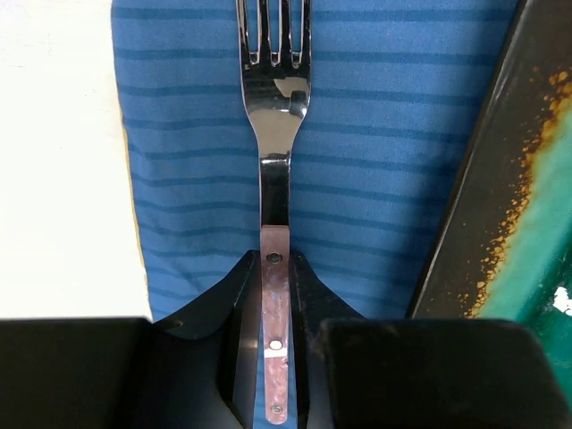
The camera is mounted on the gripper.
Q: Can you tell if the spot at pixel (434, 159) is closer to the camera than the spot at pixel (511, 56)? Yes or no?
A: No.
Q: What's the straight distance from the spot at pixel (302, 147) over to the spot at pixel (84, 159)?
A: 4.0 inches.
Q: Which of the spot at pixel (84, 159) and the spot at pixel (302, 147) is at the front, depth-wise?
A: The spot at pixel (302, 147).
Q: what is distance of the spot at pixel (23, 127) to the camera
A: 6.1 inches.
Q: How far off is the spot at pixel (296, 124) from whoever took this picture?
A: 4.4 inches.
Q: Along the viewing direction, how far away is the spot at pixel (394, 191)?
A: 4.6 inches.
